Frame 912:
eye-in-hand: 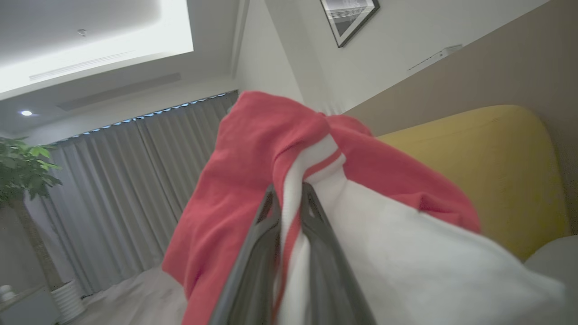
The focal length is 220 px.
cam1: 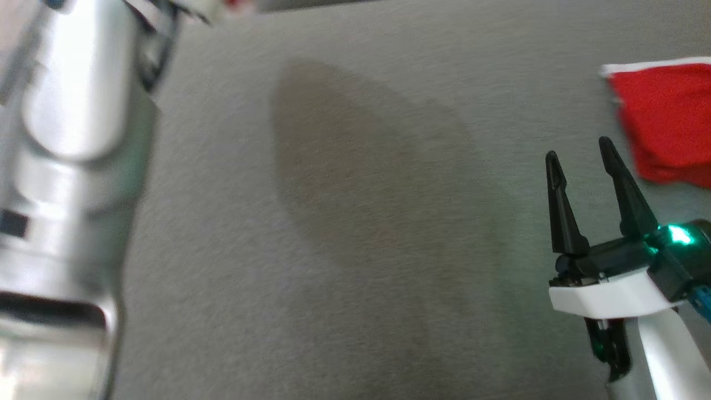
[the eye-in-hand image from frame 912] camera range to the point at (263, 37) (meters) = 2.0
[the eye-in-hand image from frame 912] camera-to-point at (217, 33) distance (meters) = 2.5
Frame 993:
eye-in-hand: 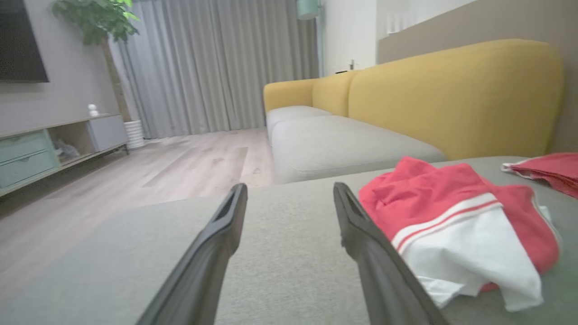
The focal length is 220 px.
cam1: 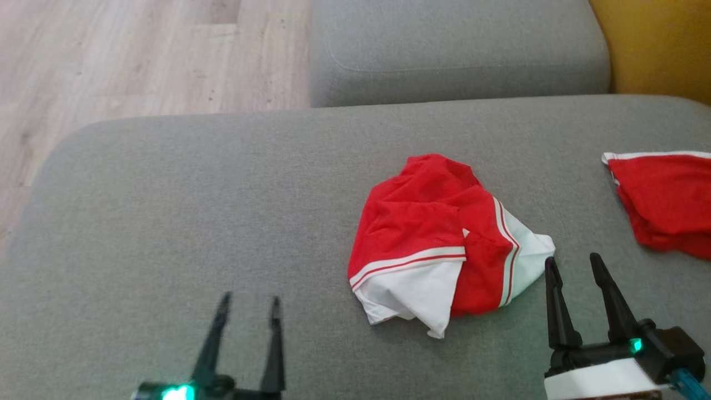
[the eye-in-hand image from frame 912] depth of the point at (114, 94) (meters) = 2.9
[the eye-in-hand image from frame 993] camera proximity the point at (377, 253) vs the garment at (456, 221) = point at (377, 253)
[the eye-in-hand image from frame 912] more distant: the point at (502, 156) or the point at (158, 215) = point at (158, 215)
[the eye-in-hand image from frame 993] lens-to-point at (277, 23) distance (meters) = 3.3
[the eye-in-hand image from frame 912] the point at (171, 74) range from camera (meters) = 2.9
